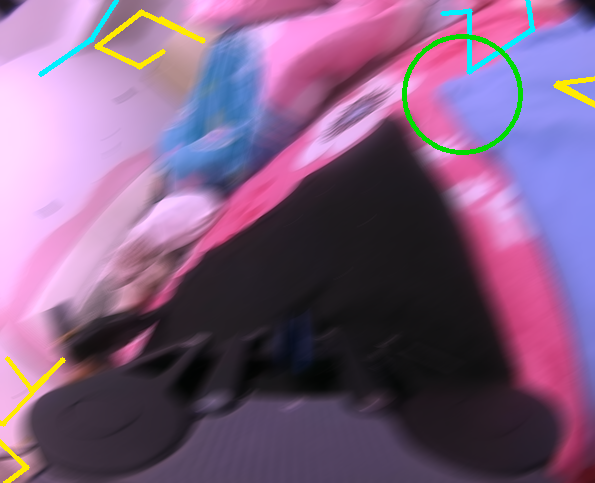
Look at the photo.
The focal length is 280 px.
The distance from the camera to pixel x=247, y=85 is 23.9 in.
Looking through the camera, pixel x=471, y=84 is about 5.9 in away.
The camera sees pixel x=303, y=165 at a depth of 16.3 in.
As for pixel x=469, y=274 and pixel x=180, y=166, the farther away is pixel x=180, y=166.
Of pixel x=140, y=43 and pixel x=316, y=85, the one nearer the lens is pixel x=316, y=85.
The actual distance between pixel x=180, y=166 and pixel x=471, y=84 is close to 27.8 in.
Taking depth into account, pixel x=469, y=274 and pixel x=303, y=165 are 14.0 in apart.
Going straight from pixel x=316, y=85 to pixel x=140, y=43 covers 112.0 in.
